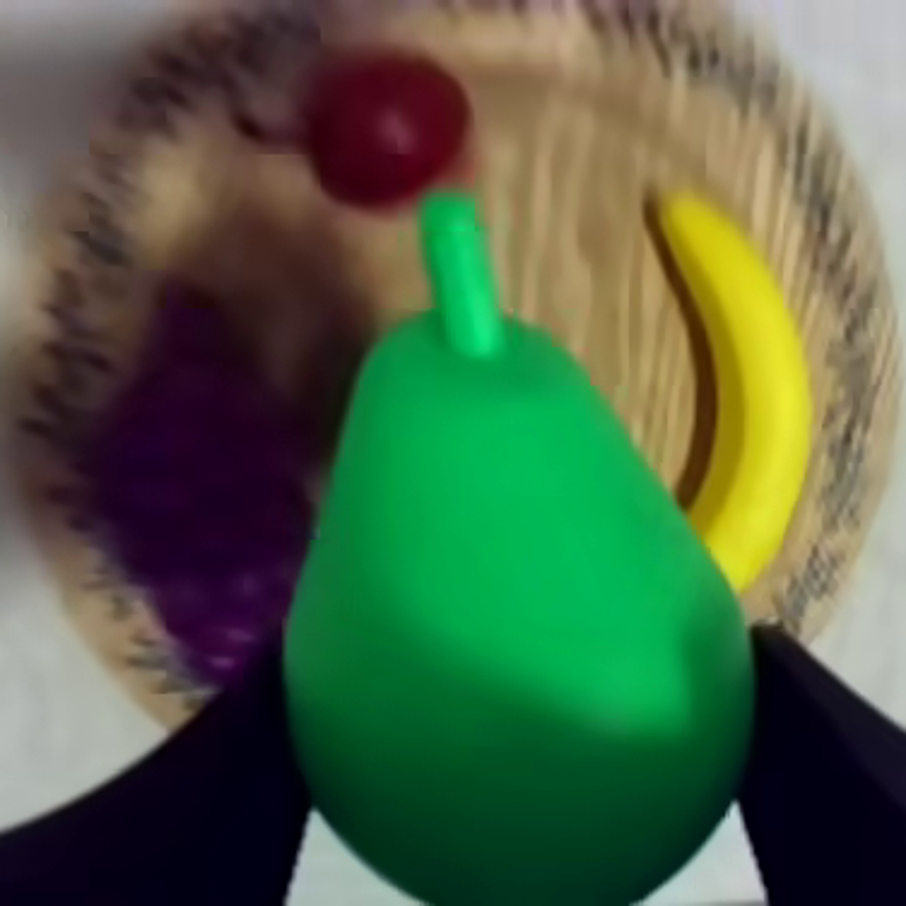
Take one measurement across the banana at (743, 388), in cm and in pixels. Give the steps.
Actual size: about 12.5 cm
Endpoints: (724, 215), (763, 569)
Apparent size = sqrt((763 - 724)^2 + (569 - 215)^2) = 356 px
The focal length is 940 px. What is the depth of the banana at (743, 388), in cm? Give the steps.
Distance from the camera = focal length * actual size / apparent size = 940 * 12.5 / 356 = 33.0 cm
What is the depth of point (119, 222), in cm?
27.6
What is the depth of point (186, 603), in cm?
30.1
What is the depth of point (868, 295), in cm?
34.2
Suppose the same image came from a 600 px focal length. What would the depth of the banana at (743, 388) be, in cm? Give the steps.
Distance from the camera = focal length * actual size / apparent size = 600 * 12.5 / 356 = 21.1 cm
